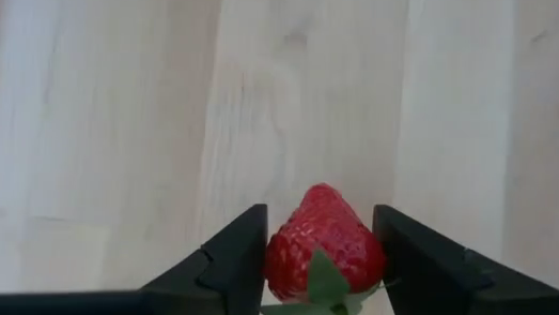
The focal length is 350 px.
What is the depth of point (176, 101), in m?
0.180
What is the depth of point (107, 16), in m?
0.192
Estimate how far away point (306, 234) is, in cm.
8.9
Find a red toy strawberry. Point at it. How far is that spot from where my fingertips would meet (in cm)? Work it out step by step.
Where the fingertips would meet: at (325, 223), depth ≈ 11.0 cm
Red toy strawberry: at (325, 259), depth ≈ 8.4 cm
Forward = object depth − fingertip depth = 8.4 − 11.0 = -2.6 cm
Right of the fingertips ≈ -0.2 cm
Down from the fingertips ≈ 0.4 cm
Total distance = √(forward² + right² + down²) = √((-2.6)² + (-0.2)² + 0.4²) = 2.6 cm
